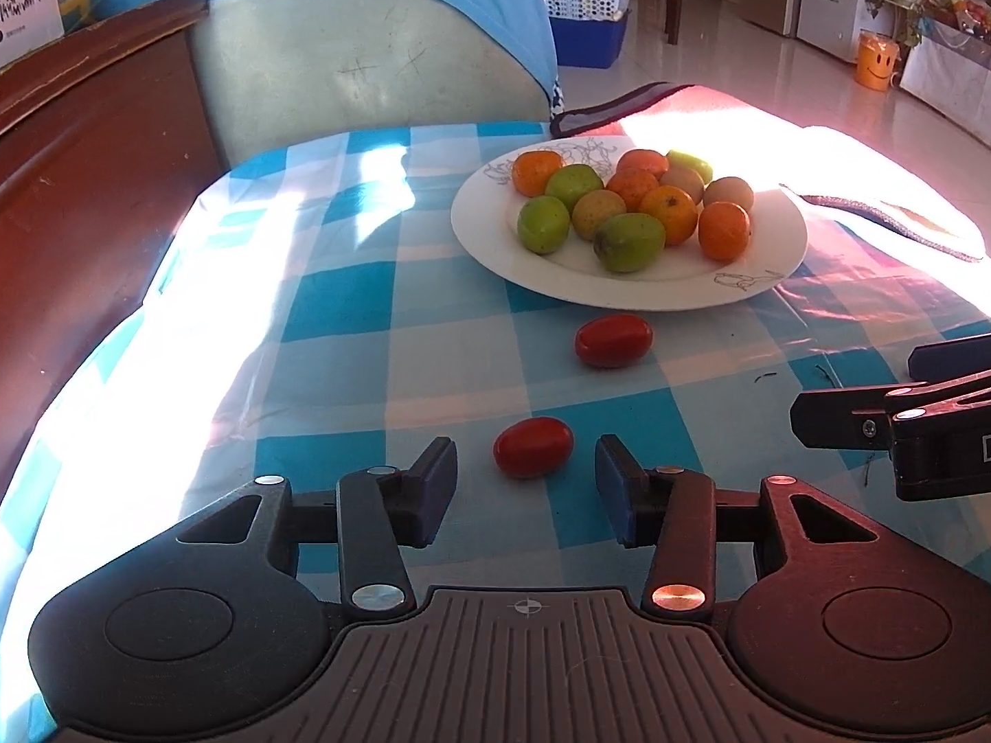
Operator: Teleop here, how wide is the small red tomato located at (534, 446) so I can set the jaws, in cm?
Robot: 2.8
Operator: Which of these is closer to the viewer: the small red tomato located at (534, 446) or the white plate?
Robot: small red tomato
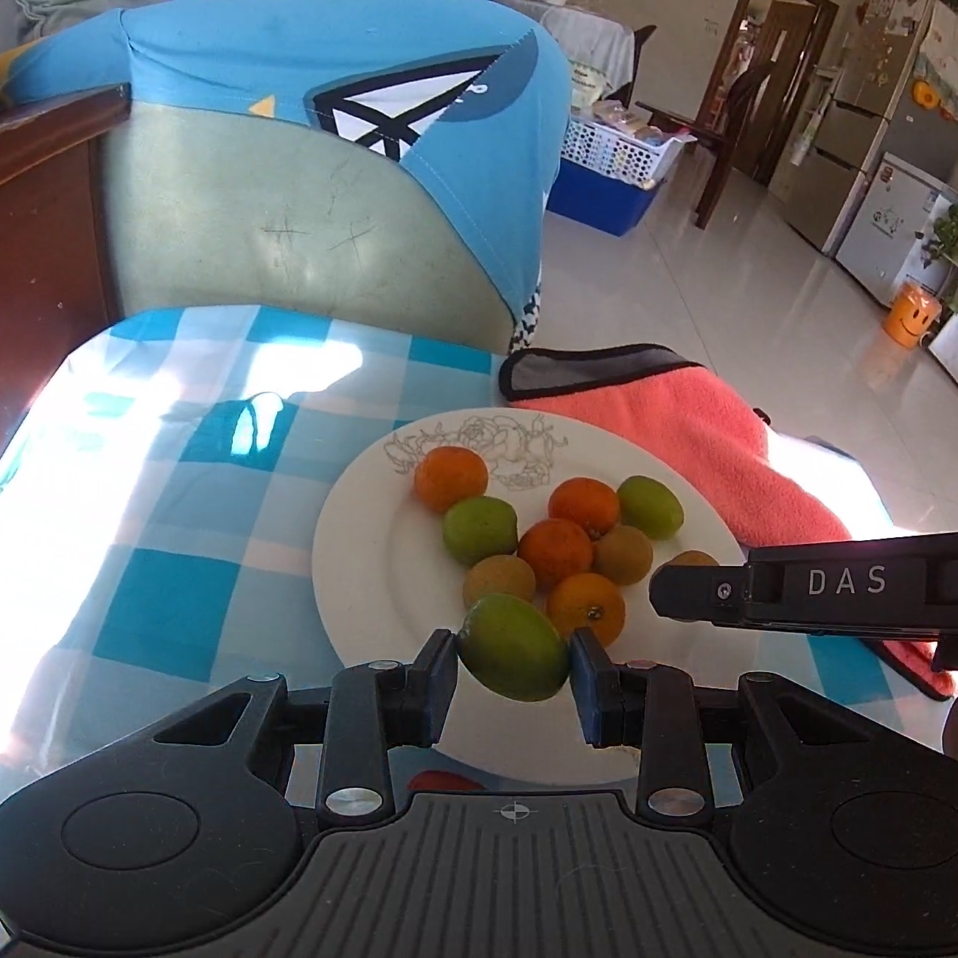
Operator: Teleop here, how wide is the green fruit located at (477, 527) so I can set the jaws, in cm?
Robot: 3.2
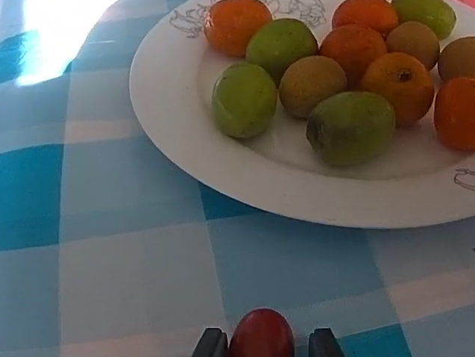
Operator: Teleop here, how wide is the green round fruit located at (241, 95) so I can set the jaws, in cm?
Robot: 2.7
